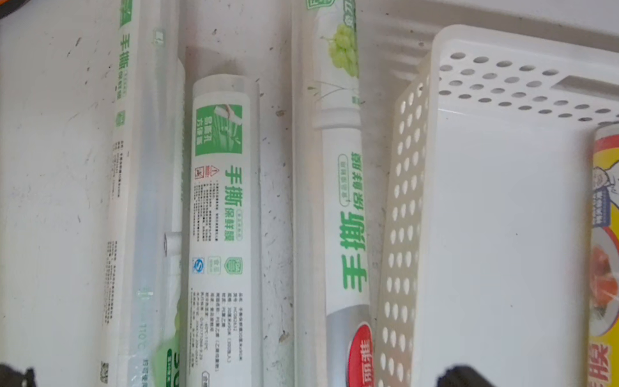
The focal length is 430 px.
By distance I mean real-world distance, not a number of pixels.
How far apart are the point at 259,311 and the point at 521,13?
1.029ft

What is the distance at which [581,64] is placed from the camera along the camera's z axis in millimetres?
284

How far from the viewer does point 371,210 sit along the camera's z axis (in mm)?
330

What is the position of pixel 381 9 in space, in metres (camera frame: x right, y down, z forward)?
(0.058, -0.143, 0.357)

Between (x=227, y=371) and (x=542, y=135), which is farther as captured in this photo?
(x=542, y=135)

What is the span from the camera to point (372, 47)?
0.350m

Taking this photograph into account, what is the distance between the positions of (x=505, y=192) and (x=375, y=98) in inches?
4.50

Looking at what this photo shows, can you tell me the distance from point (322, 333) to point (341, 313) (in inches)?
0.62

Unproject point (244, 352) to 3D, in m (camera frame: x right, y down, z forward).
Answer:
(-0.039, 0.084, 0.255)

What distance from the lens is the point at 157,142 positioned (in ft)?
0.849

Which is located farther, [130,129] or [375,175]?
[375,175]

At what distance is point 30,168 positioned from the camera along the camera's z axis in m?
0.281

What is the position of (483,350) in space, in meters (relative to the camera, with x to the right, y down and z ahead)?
(0.114, 0.097, 0.330)

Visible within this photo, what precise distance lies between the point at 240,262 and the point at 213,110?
92 millimetres

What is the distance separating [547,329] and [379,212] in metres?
0.133

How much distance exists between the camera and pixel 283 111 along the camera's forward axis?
328mm

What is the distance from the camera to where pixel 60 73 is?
294 mm

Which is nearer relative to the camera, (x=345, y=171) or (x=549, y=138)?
(x=345, y=171)

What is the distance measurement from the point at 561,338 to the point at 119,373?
11.63 inches

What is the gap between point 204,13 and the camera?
32.5 centimetres

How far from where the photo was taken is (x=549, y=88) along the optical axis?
0.311m
